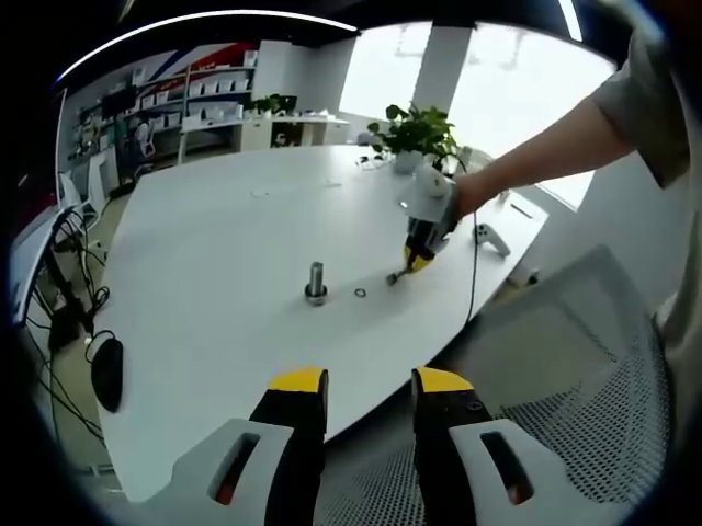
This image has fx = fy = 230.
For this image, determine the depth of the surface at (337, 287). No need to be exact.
382 mm from the camera.
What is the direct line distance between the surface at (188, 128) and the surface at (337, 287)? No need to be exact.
roughly 3030 mm
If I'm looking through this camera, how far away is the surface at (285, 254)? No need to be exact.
That's 420 mm.
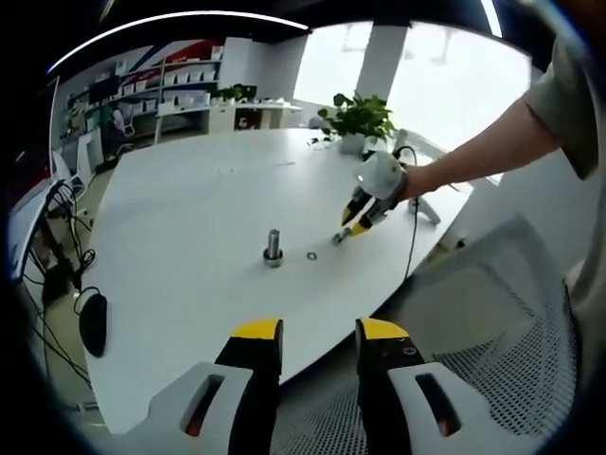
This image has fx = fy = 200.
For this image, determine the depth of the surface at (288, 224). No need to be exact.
448 mm from the camera.
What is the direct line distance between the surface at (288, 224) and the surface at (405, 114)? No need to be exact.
roughly 3061 mm
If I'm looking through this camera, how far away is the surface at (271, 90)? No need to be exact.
That's 4296 mm.
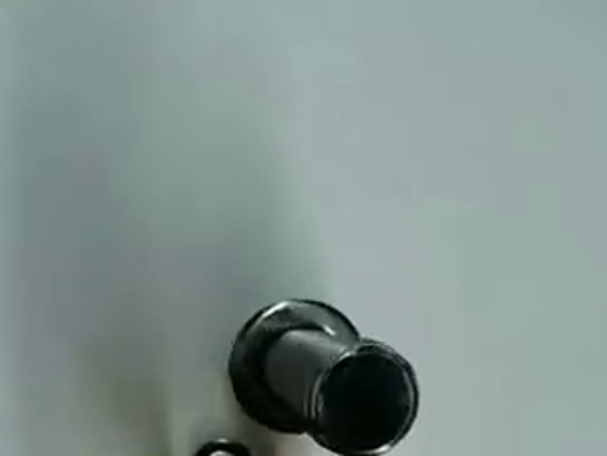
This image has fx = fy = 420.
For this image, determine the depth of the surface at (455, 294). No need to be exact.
141 mm from the camera.
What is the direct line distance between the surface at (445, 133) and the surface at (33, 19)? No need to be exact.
roughly 164 mm
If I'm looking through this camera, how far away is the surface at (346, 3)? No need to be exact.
That's 158 mm.
